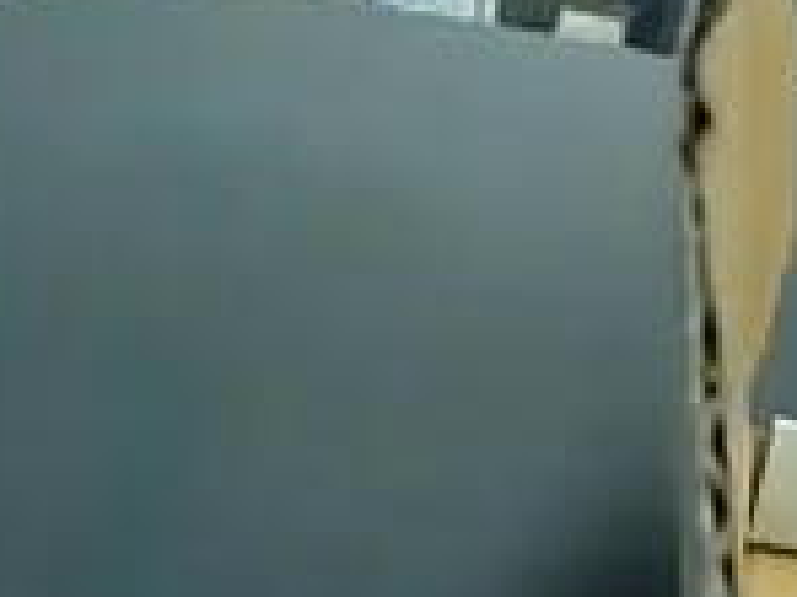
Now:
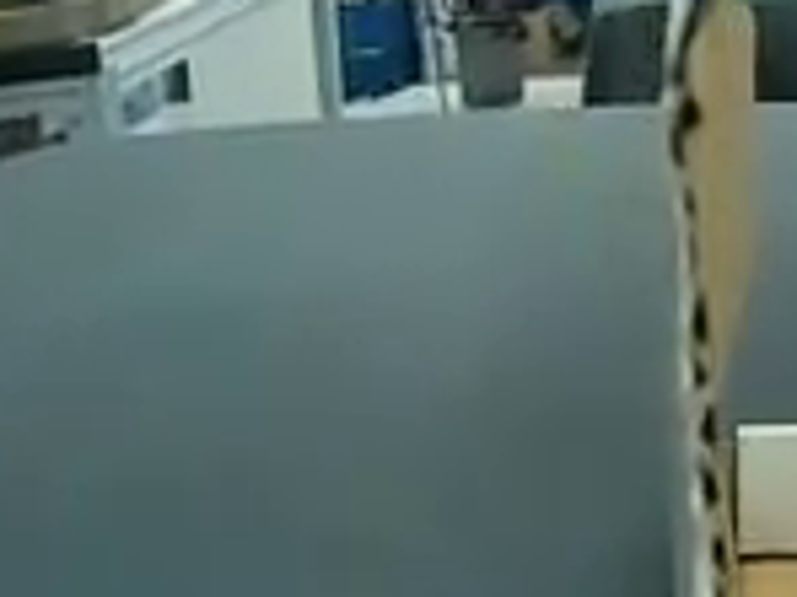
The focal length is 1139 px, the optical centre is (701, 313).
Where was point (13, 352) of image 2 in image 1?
[37, 161]
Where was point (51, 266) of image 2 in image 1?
[87, 86]
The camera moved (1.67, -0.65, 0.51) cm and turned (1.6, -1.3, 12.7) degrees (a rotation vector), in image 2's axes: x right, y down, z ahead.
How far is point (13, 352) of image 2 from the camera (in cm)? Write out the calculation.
Match in image 1: (37, 161)
Lens distortion: too large to triangulate
Estimated depth ≈ 43.0 cm
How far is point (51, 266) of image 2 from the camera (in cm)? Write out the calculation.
Match in image 1: (87, 86)
Lens distortion: too large to triangulate
Estimated depth ≈ 52.2 cm
